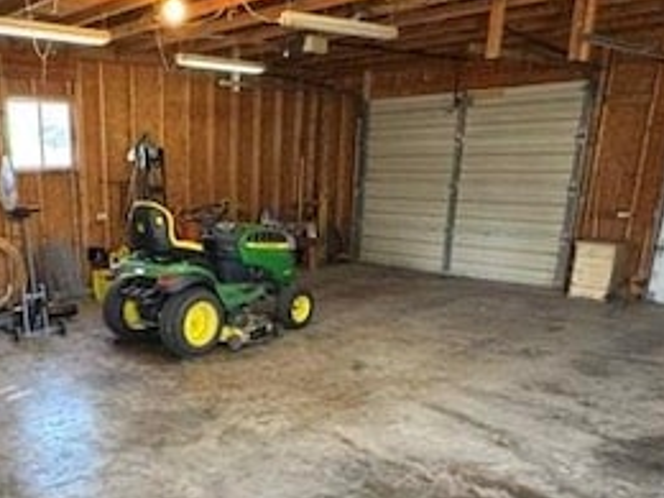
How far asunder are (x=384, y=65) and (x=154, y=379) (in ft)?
22.2

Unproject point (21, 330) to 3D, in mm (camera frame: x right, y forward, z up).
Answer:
(-2955, 5653, -747)

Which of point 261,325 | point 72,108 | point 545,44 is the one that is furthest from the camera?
point 545,44

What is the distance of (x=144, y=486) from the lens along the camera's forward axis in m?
3.06

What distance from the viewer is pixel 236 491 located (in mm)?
3127

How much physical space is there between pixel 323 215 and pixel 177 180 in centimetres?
273

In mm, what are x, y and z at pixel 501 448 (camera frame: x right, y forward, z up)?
(932, 4016, -1185)

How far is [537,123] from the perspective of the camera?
370 inches

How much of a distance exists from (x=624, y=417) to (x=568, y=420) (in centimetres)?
39

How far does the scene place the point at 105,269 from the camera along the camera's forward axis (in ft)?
22.2

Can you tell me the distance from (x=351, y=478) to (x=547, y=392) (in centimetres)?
219

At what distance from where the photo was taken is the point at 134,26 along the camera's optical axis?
5902 mm

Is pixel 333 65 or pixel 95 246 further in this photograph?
pixel 333 65

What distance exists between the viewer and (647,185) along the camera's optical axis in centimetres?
874

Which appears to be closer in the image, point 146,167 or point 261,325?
point 261,325

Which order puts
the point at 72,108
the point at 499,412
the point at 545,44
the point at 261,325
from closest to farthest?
1. the point at 499,412
2. the point at 261,325
3. the point at 72,108
4. the point at 545,44

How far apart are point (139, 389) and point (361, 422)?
159 cm

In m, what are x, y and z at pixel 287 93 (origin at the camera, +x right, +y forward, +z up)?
(-0.78, 9.86, 2.14)

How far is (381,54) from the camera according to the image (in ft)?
29.7

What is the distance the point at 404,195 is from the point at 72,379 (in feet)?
22.0

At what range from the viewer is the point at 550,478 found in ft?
12.1

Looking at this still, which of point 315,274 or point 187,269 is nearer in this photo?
point 187,269

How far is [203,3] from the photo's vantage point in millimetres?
5509
